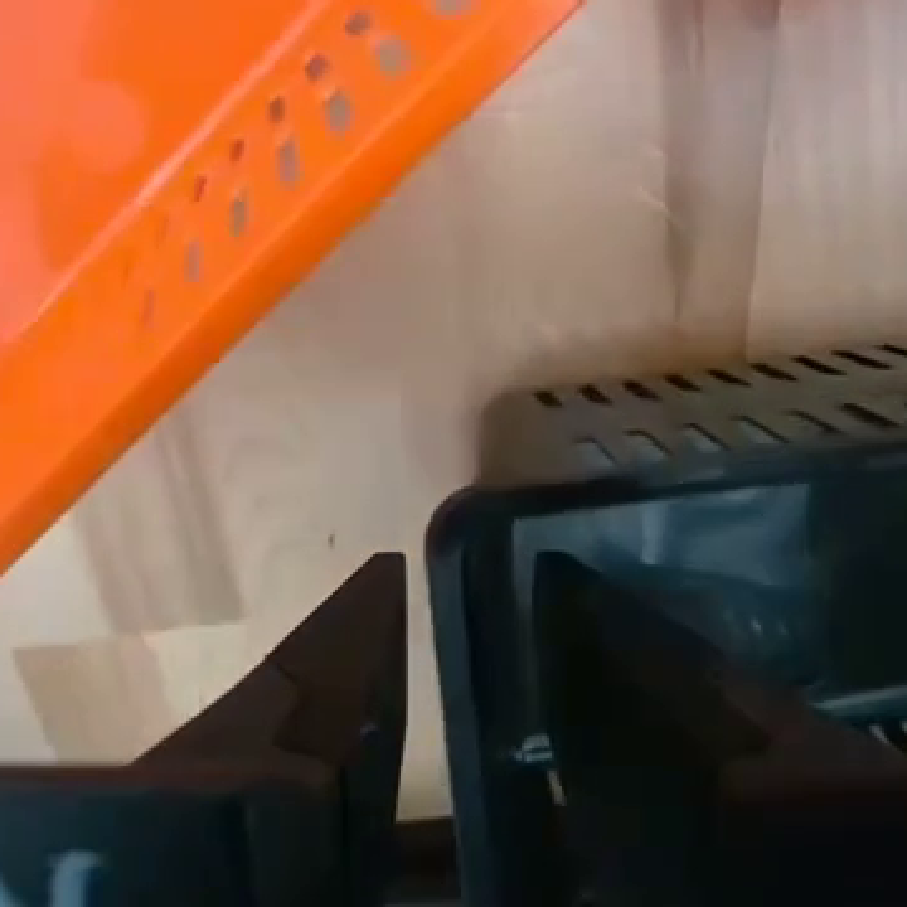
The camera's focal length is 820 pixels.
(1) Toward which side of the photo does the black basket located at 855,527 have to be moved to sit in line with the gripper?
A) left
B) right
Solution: A
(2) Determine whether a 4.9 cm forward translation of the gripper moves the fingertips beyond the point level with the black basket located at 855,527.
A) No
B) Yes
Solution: B
